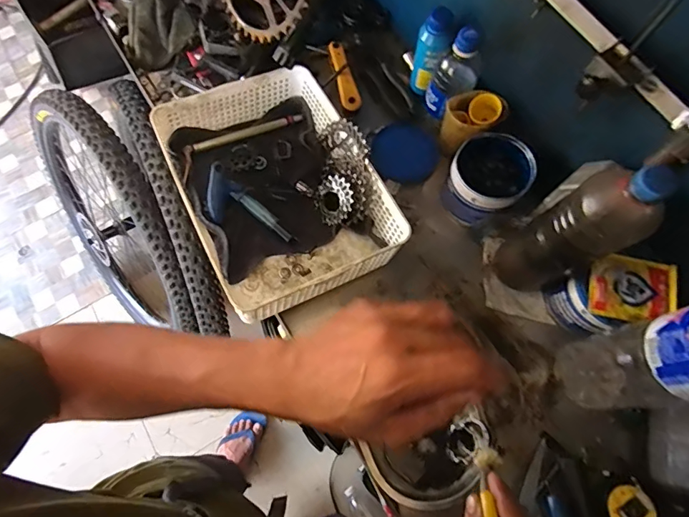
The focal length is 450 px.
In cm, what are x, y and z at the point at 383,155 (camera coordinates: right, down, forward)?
(5.8, -16.1, 70.4)

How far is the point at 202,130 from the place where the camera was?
662 mm

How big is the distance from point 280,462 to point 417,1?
119.6 centimetres

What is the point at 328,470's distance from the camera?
4.232ft

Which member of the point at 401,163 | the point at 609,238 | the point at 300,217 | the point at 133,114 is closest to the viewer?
the point at 609,238

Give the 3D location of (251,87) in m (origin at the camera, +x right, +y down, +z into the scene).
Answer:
(-0.139, -0.255, 0.651)

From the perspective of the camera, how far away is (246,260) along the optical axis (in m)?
0.61

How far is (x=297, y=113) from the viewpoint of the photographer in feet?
2.33

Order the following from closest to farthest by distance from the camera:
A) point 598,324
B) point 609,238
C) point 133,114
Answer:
point 609,238 → point 598,324 → point 133,114

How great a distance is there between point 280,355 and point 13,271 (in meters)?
1.58

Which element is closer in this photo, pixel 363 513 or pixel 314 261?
pixel 314 261

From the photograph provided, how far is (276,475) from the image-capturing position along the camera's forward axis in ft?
4.23

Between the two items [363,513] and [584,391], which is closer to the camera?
[584,391]

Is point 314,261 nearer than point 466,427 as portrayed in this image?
No

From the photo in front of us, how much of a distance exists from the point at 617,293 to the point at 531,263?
0.10 m

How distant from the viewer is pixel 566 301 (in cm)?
59.8

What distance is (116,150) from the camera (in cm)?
85.8

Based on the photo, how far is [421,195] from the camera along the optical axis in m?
0.70

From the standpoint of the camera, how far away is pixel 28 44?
1724 mm

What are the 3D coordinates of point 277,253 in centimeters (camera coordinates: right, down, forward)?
(-9.6, -0.7, 61.8)

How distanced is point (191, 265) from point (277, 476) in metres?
0.76

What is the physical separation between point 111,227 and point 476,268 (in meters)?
0.93

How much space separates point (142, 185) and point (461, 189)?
624mm
